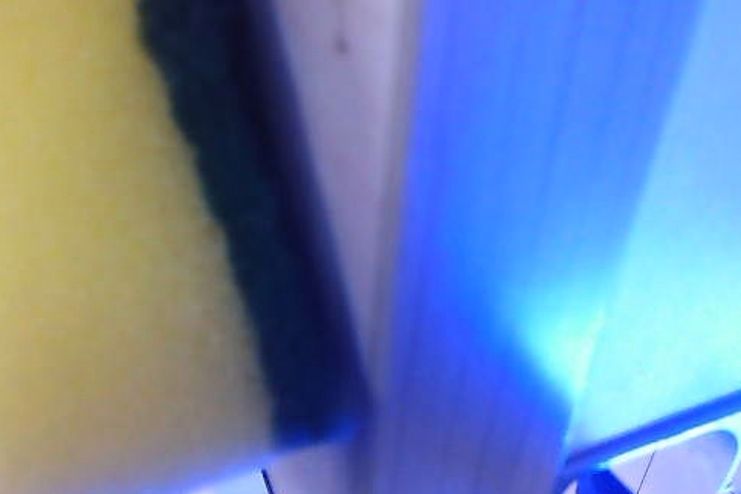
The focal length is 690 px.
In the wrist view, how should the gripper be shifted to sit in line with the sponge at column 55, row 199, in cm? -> left by 2.1, then up by 4.6
